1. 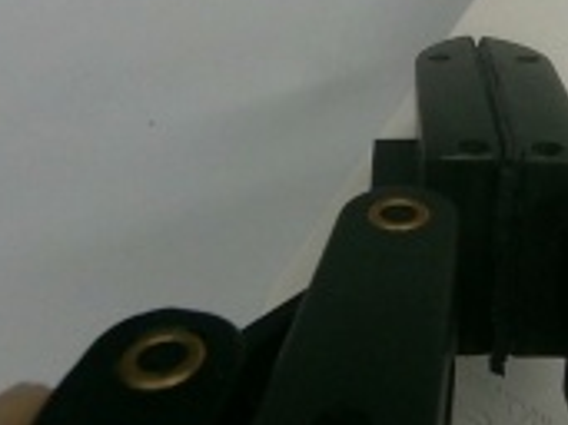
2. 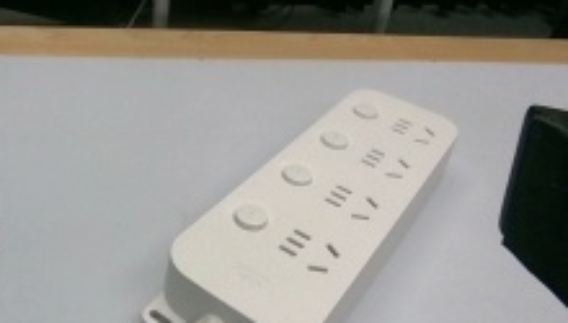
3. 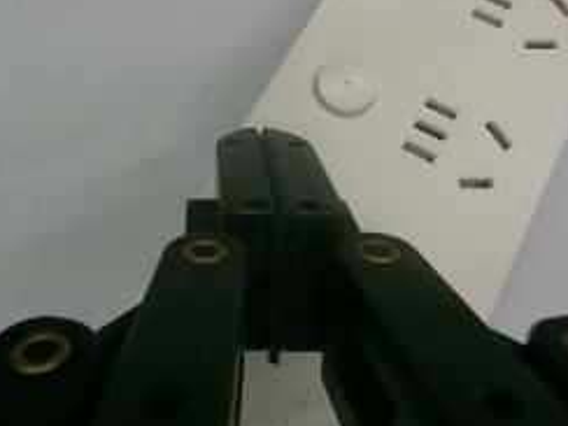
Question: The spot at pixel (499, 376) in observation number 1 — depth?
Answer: Approximately 8.7cm.

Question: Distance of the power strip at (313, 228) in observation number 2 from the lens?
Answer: Close to 25.4cm.

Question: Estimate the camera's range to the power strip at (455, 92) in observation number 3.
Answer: I'd estimate 13.0cm.

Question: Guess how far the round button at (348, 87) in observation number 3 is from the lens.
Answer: 12.7cm from the camera.

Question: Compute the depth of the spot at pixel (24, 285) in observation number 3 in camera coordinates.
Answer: The depth is 13.6cm.

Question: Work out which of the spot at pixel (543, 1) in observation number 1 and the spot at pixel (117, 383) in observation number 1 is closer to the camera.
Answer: Looks like the spot at pixel (117, 383) in observation number 1.

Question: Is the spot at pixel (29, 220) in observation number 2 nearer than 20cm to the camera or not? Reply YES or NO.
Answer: NO

